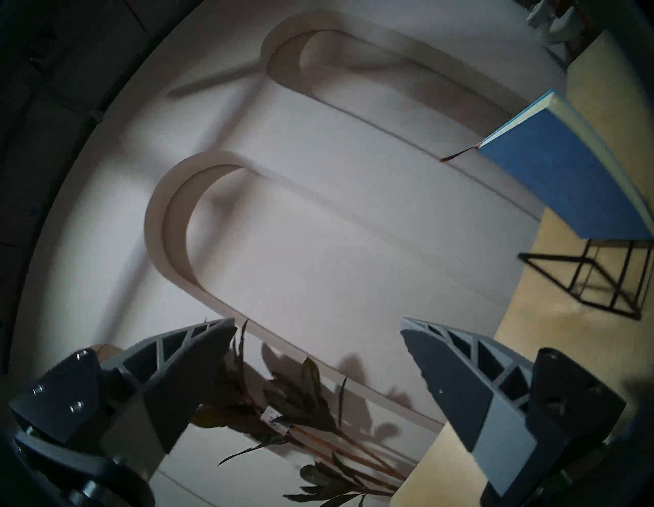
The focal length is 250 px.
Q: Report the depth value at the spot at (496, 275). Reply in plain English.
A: About 1.24 m.
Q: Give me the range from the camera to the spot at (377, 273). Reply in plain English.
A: 1.43 m.
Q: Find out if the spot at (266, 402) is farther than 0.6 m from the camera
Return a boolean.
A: true
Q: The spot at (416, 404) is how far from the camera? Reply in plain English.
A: Looks like 1.34 m.
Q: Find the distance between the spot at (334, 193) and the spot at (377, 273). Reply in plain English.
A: About 0.52 m, straight-line.
